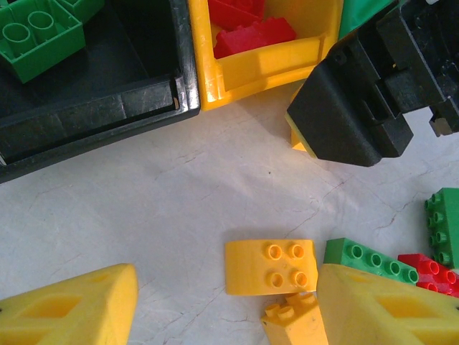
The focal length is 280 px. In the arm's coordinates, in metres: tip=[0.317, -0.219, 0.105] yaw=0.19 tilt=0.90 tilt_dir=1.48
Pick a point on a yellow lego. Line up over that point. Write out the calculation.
Yellow lego: at (262, 266)
Spot straight below the gripper: (181, 285)
Gap right in the image ≈ 0.044 m
Gap up in the image ≈ 0.010 m
Image right, in the arm's axes = (cos(yaw), sin(yaw)) = (cos(0.19), sin(0.19)) = (0.982, 0.189)
Image up, in the arm's axes = (-sin(yaw), cos(yaw)) = (-0.189, 0.982)
Move = gap right × image right + gap up × image up = 0.044 × (0.982, 0.189) + 0.010 × (-0.189, 0.982) = (0.041, 0.018) m
Target = tip + move = (0.317, -0.219) + (0.041, 0.018) = (0.358, -0.201) m
Length of the move = √(0.041² + 0.018²) = 0.045 m
Lined up before the move (within 0.02 m)? 0.045 ≥ 0.02, so no
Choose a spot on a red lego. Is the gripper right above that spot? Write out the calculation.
Red lego: at (275, 31)
Spot straight below the gripper: (181, 285)
Gap right in the image ≈ 0.052 m
Gap up in the image ≈ 0.174 m
Image right, in the arm's axes = (cos(yaw), sin(yaw)) = (cos(0.19), sin(0.19)) = (0.982, 0.189)
Image up, in the arm's axes = (-sin(yaw), cos(yaw)) = (-0.189, 0.982)
Move = gap right × image right + gap up × image up = 0.052 × (0.982, 0.189) + 0.174 × (-0.189, 0.982) = (0.018, 0.181) m
Target = tip + move = (0.317, -0.219) + (0.018, 0.181) = (0.335, -0.038) m
Length of the move = √(0.018² + 0.181²) = 0.182 m
Lined up (within 0.02 m)? 0.182 ≥ 0.02, so no
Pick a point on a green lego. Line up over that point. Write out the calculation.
Green lego: at (345, 251)
Spot straight below the gripper: (181, 285)
Gap right in the image ≈ 0.106 m
Gap up in the image ≈ 0.020 m
Image right, in the arm's axes = (cos(yaw), sin(yaw)) = (cos(0.19), sin(0.19)) = (0.982, 0.189)
Image up, in the arm's axes = (-sin(yaw), cos(yaw)) = (-0.189, 0.982)
Move = gap right × image right + gap up × image up = 0.106 × (0.982, 0.189) + 0.020 × (-0.189, 0.982) = (0.100, 0.040) m
Target = tip + move = (0.317, -0.219) + (0.100, 0.040) = (0.417, -0.179) m
Length of the move = √(0.100² + 0.040²) = 0.108 m
Lined up before the move (within 0.02 m)? 0.108 ≥ 0.02, so no
